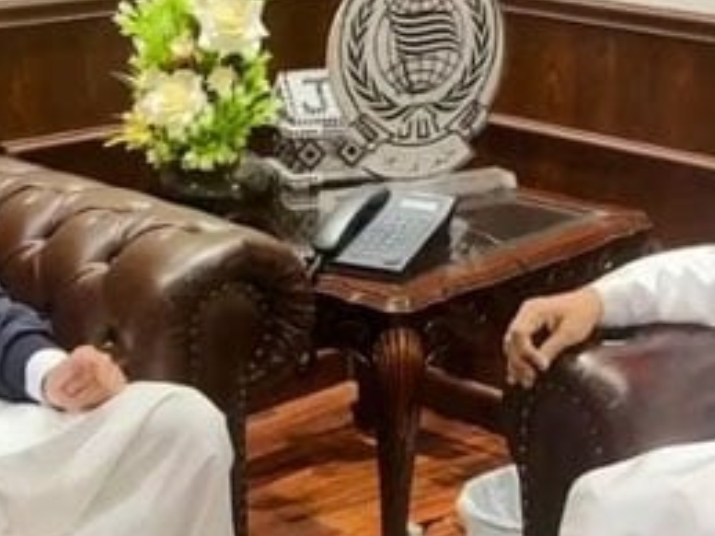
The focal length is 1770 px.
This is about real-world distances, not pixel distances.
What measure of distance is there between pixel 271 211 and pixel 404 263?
329 millimetres

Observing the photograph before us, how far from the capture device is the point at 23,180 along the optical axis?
2.67 meters

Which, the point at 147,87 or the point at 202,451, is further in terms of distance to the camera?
the point at 147,87

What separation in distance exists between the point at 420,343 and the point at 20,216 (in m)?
0.61

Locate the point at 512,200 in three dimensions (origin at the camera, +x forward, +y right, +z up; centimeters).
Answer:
(307, 27, 12)

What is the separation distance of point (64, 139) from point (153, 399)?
1.19 m

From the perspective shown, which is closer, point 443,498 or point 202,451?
point 202,451

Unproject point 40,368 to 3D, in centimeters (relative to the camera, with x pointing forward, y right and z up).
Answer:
(233, -41, -13)

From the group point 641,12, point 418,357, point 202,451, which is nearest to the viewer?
point 202,451

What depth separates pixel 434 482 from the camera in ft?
11.3

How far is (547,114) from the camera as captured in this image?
11.7ft

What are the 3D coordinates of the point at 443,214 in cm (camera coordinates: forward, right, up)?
(278, 13, 8)

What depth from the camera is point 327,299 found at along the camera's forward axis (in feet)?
8.66

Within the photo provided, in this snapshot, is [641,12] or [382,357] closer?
[382,357]

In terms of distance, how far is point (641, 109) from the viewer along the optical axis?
3.39m

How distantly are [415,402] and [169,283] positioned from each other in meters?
0.51

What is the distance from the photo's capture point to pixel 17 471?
2.16 meters

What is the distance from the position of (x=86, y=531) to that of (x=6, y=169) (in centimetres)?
77

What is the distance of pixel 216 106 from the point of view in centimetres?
283

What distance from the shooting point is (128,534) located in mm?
2157

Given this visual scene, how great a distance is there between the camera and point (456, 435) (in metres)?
3.69

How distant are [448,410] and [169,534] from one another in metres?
1.60

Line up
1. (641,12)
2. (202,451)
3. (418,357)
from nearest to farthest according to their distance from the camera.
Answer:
(202,451) → (418,357) → (641,12)
